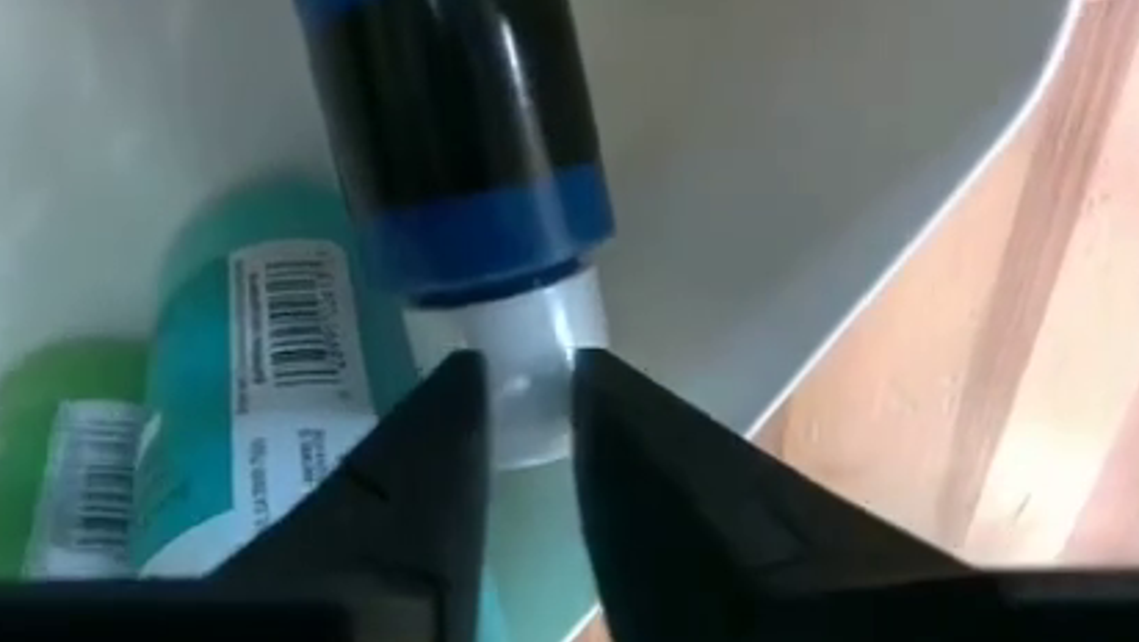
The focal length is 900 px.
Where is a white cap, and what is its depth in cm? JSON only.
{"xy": [532, 327], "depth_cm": 10.6}
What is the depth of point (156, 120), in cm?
15.2
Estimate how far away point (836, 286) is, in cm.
10.2
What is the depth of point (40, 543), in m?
0.135
